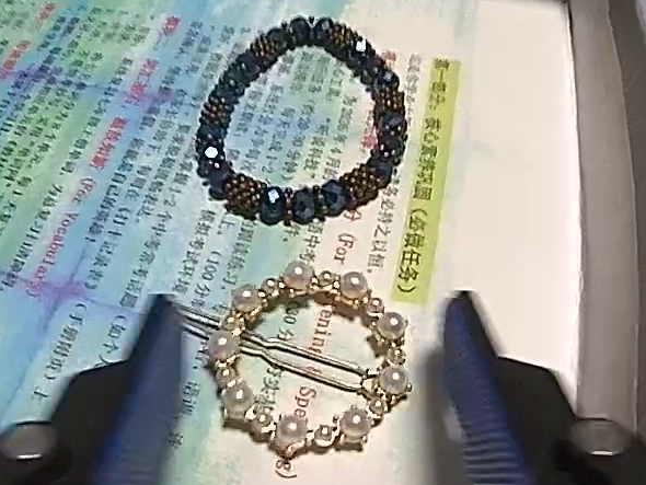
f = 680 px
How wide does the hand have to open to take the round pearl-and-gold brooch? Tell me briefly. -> I'd put it at 1.6 inches.
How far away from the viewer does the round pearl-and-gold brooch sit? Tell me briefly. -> Approximately 5.0 inches.
